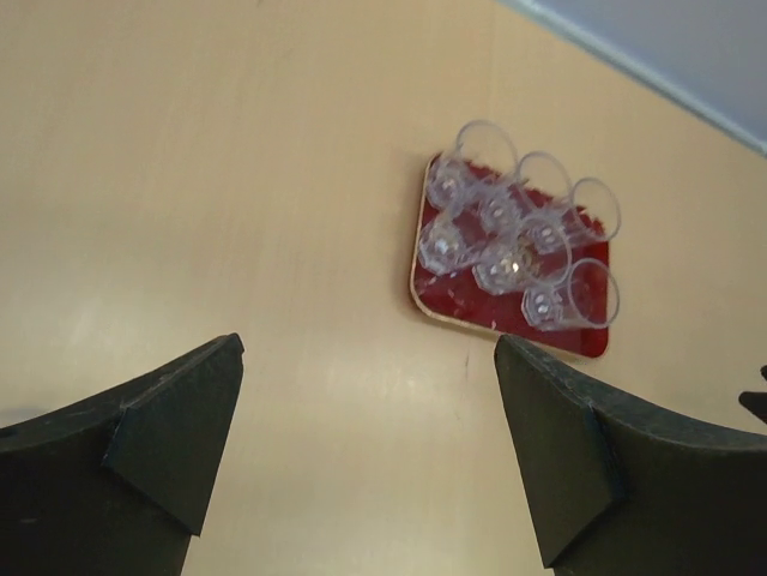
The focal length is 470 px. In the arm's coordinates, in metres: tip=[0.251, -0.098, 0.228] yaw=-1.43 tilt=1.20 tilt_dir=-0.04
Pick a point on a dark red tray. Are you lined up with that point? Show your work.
Dark red tray: pixel (451, 299)
Spot straight below the gripper: (253, 392)
Error right in the picture ≈ 0.170 m
Error up in the picture ≈ 0.087 m
Picture right, in the arm's axes = (cos(yaw), sin(yaw)) = (cos(-1.43), sin(-1.43)) = (0.140, -0.990)
Picture up, in the arm's axes = (-sin(yaw), cos(yaw)) = (0.990, 0.140)
Move = error right · picture right + error up · picture up = 0.170 · (0.140, -0.990) + 0.087 · (0.990, 0.140) = (0.110, -0.156) m
New position = tip + move = (0.251, -0.098) + (0.110, -0.156) = (0.361, -0.254) m
Length of the move = √(0.110² + (-0.156)²) = 0.191 m
Lined up (within 0.02 m)? 0.191 ≥ 0.02, so no
